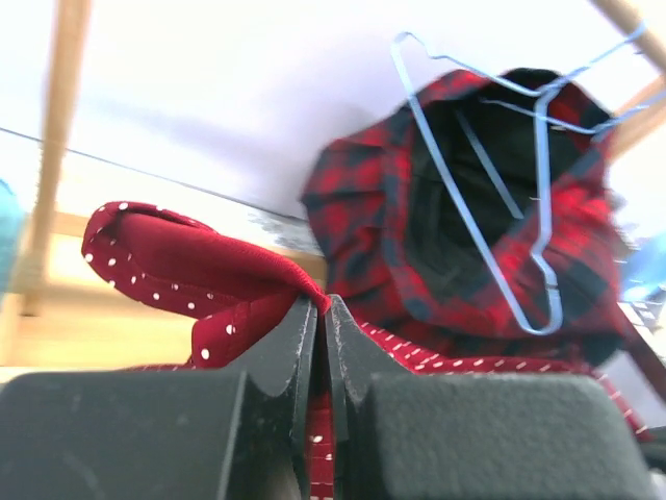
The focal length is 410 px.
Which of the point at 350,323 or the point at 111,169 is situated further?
the point at 111,169

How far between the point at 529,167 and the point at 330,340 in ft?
1.593

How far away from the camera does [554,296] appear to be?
42.2cm

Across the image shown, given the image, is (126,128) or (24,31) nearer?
(24,31)

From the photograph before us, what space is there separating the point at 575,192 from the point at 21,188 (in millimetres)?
697

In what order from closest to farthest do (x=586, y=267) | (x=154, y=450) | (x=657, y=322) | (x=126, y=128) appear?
(x=154, y=450) → (x=586, y=267) → (x=657, y=322) → (x=126, y=128)

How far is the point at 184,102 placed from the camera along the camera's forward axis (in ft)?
2.107

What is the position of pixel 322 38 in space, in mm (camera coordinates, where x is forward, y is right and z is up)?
(606, -4, 322)

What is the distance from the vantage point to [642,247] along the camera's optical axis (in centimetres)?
50.5

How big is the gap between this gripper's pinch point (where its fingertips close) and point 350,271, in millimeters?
501

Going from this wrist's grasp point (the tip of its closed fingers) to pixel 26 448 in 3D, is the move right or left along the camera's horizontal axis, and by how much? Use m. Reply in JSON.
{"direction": "left", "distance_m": 0.021}

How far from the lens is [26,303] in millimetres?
445

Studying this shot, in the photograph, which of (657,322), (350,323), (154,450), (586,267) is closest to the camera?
(154,450)

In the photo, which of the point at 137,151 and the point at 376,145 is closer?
the point at 376,145

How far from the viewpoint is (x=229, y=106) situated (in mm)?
663

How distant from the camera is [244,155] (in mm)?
741

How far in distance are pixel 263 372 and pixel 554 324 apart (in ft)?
1.419

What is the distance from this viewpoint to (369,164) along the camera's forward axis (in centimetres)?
63.0

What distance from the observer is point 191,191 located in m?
0.735

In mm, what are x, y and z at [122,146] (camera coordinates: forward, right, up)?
(678, -339, 180)

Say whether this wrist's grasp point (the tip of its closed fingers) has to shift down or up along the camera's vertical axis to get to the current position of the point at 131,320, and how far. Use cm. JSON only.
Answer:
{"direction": "down", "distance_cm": 6.9}

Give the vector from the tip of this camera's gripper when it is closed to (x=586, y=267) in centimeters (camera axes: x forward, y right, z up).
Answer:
(26.0, 26.7, 0.4)

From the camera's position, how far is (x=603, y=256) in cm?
41.1

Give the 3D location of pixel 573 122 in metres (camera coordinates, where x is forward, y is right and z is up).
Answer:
(0.454, 0.281, 0.148)

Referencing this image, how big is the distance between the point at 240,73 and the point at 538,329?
0.542m

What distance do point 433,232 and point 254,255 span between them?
41.3cm

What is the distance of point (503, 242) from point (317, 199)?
1.178 ft
